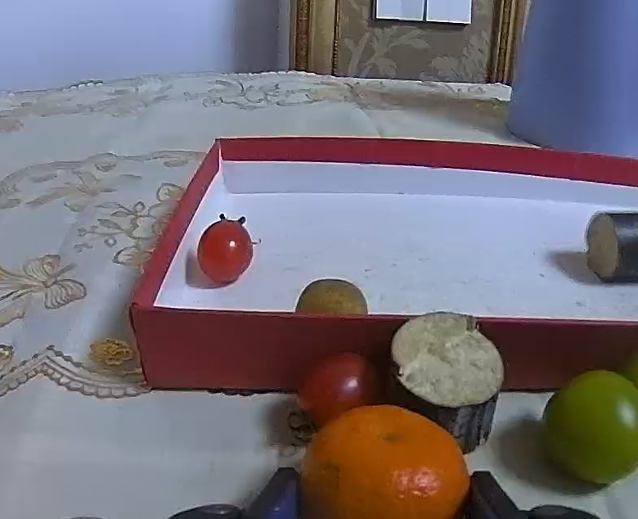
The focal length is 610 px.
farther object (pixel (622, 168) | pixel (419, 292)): pixel (622, 168)
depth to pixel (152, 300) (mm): 216
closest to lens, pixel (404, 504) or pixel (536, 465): pixel (404, 504)
